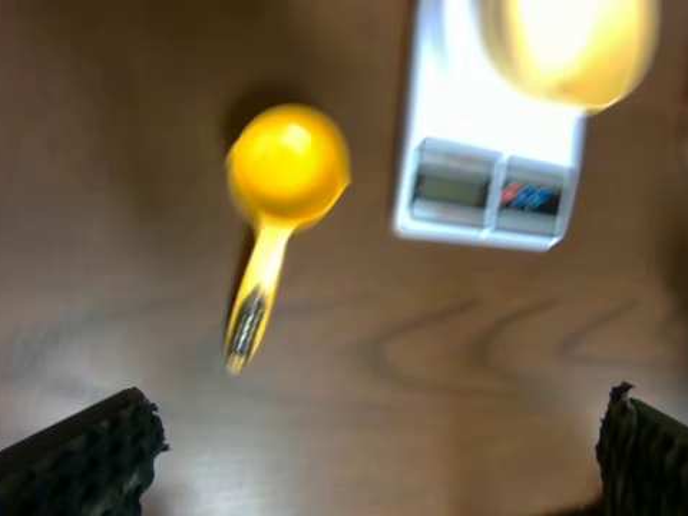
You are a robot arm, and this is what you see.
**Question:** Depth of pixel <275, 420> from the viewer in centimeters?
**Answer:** Around 30.8 cm

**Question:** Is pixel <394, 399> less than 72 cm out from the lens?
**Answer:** Yep

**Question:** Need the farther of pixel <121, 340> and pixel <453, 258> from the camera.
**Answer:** Pixel <453, 258>

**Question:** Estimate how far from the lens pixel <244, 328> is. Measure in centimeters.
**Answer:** Around 28.5 cm

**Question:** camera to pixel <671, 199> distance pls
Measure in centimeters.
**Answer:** Around 43.9 cm

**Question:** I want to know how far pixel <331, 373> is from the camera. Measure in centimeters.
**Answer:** Around 31.9 cm

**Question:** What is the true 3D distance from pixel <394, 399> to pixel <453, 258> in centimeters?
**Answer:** Around 11.3 cm

